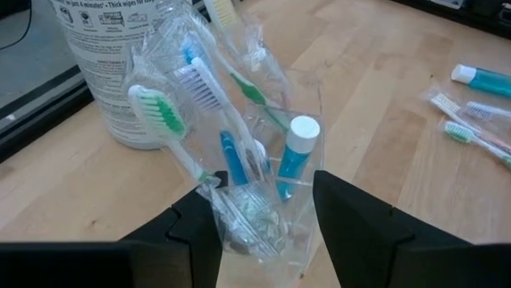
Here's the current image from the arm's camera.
What's the range from the camera to the white cap at (305, 126)?
Depth: 21.9 cm.
Whats the length of the white cap at (305, 126)
It's 2.9 cm long.
the white cap at (305, 126), width
2.0 cm, roughly.
What's the camera's distance to the small blue tube at (489, 81)?
Close to 38.7 cm.
Tell me how far into the scene the toothbrush at (461, 134) sits, measured from the camera.
The camera is 33.8 cm from the toothbrush at (461, 134).
